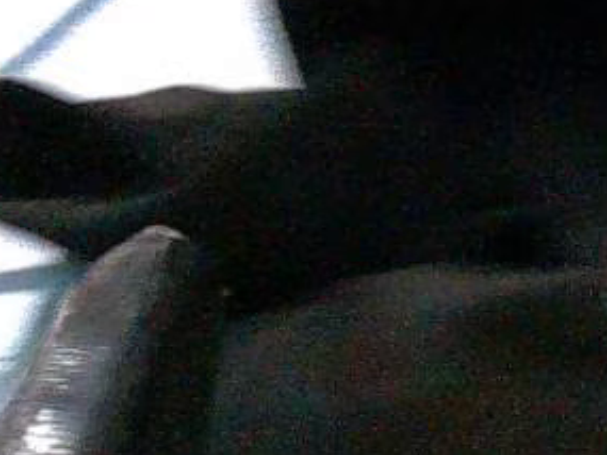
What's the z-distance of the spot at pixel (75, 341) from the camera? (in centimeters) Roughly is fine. 7 centimeters
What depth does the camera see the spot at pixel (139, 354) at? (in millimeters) 71 millimeters
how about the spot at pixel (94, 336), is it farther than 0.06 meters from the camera Yep
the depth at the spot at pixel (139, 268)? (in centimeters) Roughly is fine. 8 centimeters
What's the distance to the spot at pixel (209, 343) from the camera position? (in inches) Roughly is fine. 3 inches
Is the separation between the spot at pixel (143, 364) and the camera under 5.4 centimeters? Nope
